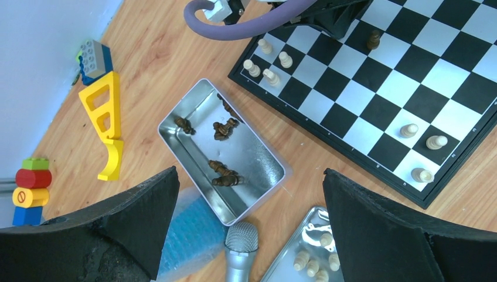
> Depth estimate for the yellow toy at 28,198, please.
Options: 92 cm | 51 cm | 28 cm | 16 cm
51 cm
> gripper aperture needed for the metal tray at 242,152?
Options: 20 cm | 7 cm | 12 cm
12 cm
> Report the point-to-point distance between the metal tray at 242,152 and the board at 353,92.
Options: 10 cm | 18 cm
18 cm
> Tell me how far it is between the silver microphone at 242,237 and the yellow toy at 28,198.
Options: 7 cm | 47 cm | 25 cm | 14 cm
47 cm
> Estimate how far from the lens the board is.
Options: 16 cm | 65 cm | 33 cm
33 cm
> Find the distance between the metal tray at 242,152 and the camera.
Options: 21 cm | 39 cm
39 cm
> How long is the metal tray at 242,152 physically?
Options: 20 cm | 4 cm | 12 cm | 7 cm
20 cm
